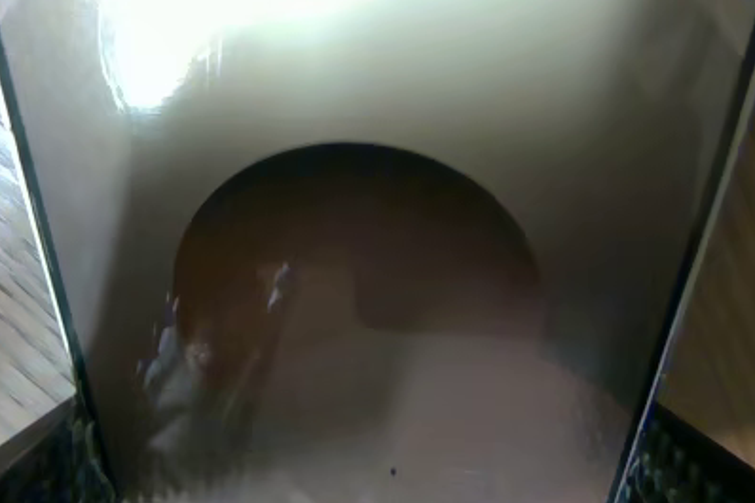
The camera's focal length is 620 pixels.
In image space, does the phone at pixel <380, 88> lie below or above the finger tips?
Above.

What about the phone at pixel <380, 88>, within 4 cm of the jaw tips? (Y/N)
N.

